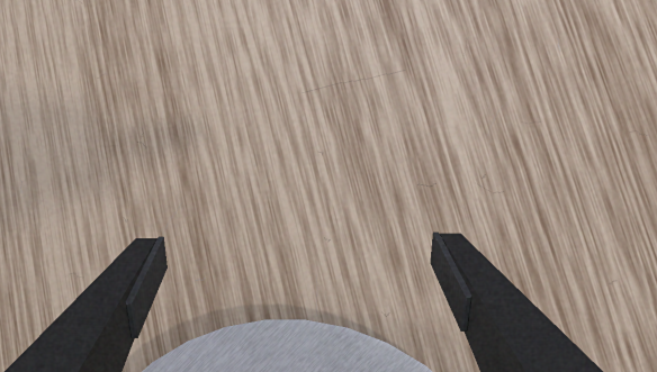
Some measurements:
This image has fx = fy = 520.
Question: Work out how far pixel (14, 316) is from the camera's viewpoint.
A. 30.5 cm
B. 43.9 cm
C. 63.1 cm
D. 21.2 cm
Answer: A.

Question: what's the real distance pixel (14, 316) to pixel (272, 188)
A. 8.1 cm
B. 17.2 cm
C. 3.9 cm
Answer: B.

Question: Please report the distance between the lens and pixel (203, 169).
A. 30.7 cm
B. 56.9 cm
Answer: A.

